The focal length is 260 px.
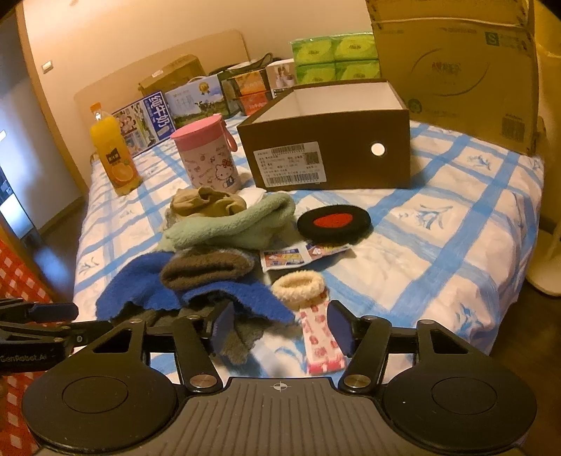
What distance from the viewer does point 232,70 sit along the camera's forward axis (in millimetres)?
1408

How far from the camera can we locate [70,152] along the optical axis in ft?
4.35

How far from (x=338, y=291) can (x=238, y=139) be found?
585 millimetres

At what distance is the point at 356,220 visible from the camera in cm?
30.6

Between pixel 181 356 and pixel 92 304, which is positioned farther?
pixel 92 304

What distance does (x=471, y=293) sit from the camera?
0.649 ft

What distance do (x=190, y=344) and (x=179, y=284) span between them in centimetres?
17.5

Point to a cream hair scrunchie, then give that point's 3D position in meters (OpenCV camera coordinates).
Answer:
(300, 284), at (0.020, 0.041, 0.256)

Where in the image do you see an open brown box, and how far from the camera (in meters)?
(337, 140), 0.332 meters

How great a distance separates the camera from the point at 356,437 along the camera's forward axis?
39mm

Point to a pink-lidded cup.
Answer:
(207, 158)

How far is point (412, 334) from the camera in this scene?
0.265 ft

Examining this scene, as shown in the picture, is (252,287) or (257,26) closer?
(252,287)

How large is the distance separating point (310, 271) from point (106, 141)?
62.6cm

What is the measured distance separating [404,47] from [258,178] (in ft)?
1.57

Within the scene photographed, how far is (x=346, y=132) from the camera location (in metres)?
0.32

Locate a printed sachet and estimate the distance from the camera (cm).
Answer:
(288,258), 28.6 cm

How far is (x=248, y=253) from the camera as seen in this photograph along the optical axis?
28.3 cm

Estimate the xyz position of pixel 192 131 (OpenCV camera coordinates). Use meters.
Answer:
(-0.135, -0.171, 0.363)

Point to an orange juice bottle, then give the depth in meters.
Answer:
[114,154], 0.564 meters

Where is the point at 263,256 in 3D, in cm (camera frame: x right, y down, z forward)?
(-1.9, 1.6, 29.5)

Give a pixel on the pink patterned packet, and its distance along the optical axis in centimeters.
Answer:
(321,344), 20.6 centimeters

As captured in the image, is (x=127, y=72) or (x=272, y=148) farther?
(x=127, y=72)
